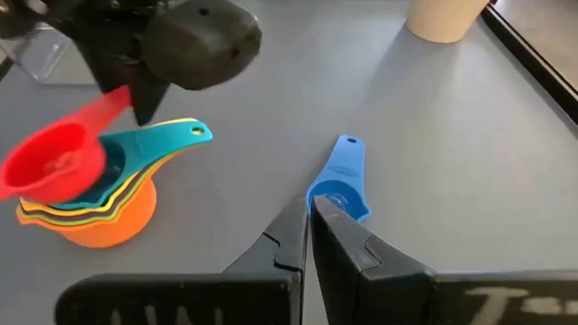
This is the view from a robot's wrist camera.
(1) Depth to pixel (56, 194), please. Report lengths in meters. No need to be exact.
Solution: About 0.19 m from the camera.
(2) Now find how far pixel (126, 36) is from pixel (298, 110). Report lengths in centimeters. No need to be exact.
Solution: Around 21 cm.
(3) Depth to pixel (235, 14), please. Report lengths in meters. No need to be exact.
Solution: The depth is 0.17 m.
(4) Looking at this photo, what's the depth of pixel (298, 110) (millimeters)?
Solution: About 367 mm.
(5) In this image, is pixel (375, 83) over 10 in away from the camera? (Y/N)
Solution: Y
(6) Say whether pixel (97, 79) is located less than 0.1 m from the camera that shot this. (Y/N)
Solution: N
